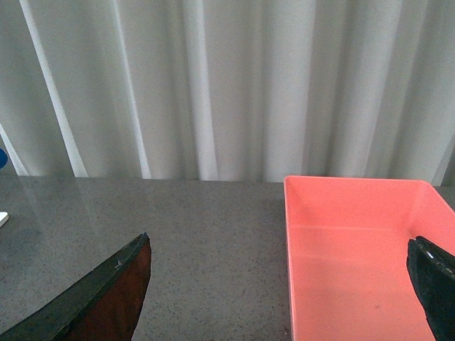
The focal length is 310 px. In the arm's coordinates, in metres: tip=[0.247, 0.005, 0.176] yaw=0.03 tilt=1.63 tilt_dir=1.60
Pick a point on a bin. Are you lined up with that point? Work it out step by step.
Bin: pixel (365, 263)
Going straight down, the gripper lands: below the picture
Offset right in the picture ≈ 0.170 m
Offset up in the picture ≈ 0.294 m
Picture right, in the arm's axes = (cos(yaw), sin(yaw)) = (cos(0.03), sin(0.03)) = (1.000, 0.030)
Picture up, in the arm's axes = (-sin(yaw), cos(yaw)) = (-0.030, 1.000)
Move = offset right × picture right + offset up × picture up = 0.170 × (1.000, 0.030) + 0.294 × (-0.030, 1.000) = (0.161, 0.299) m
Goal = tip + move = (0.247, 0.005) + (0.161, 0.299) = (0.408, 0.304) m
Length of the move = √(0.161² + 0.299²) = 0.340 m
Lined up (within 0.02 m)? 0.340 ≥ 0.02, so no
